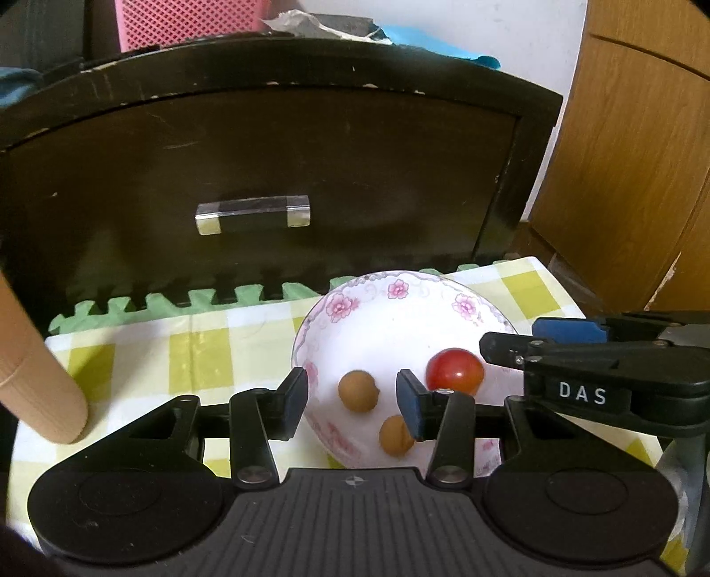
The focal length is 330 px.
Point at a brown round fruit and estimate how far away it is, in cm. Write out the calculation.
Pixel: (358, 390)
Edge pixels: (348, 372), (368, 411)
Span in the image = √((368 - 348)² + (411 - 372)²) = 44 px
Real span ≈ 3.0 cm
Distance from the camera = focal length · real span / span in the image = 330 · 3.0 / 44 = 22.5 cm
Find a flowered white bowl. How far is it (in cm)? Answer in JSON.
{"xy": [399, 310], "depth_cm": 28.9}
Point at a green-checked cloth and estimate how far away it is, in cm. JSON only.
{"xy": [146, 354], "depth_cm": 24.1}
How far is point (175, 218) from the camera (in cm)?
24.0
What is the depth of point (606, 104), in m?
0.49
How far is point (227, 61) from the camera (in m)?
0.17
